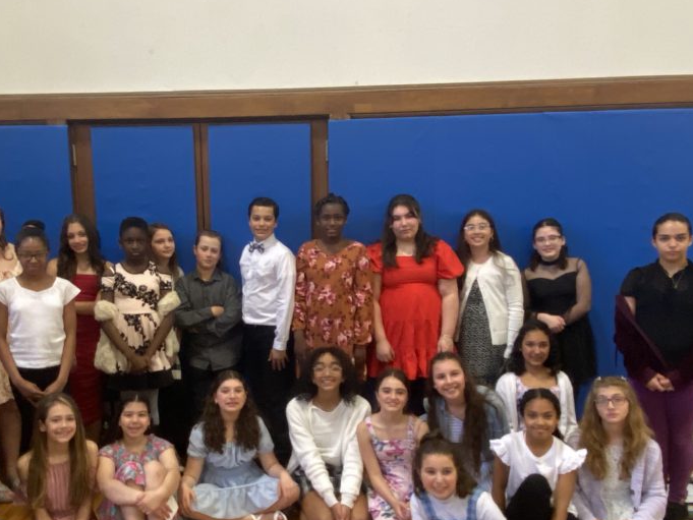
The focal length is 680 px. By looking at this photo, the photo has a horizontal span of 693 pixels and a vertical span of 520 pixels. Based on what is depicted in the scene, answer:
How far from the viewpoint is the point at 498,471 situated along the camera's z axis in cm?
277

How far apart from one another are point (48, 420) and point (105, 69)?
87.8 inches

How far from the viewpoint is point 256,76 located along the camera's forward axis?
396 cm

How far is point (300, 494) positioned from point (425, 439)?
0.81 m

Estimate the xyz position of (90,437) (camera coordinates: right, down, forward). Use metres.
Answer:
(-1.34, 0.93, 3.38)

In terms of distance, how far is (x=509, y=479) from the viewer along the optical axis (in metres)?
2.78

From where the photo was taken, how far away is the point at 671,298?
10.3ft

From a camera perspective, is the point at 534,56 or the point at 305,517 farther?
the point at 534,56

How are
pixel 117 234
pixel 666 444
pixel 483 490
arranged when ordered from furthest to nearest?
pixel 117 234 → pixel 666 444 → pixel 483 490

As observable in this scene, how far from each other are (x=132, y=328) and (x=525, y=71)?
262 centimetres

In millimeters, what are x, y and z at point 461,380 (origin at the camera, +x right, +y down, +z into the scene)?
(487, 517, 2922)

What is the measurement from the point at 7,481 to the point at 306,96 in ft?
8.70

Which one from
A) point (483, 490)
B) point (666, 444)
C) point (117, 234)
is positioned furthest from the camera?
point (117, 234)

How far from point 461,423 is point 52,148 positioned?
2.70 meters

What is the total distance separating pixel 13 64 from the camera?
389 centimetres

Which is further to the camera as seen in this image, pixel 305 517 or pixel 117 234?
pixel 117 234

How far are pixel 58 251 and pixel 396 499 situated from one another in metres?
2.33

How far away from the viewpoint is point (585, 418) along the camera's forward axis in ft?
9.40

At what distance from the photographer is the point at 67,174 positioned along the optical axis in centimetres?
381

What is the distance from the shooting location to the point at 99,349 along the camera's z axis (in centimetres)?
327

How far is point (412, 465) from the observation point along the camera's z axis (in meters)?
2.70

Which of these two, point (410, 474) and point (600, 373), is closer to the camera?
point (410, 474)

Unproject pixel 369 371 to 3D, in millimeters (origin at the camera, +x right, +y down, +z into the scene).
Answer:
(121, 600, 3601)
